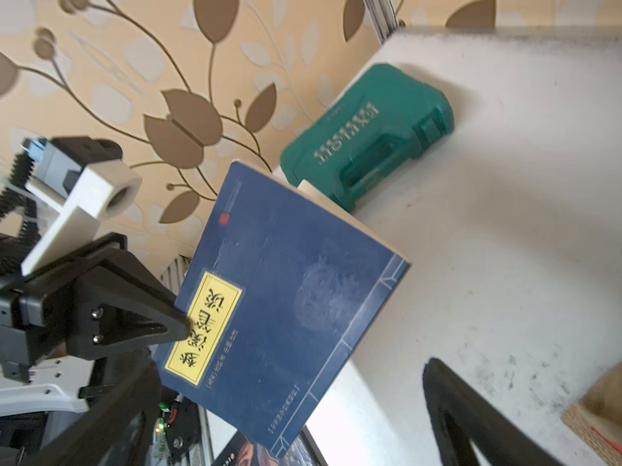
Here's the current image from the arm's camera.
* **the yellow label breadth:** 1 inch
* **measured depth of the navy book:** 7 inches
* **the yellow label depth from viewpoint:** 7 inches
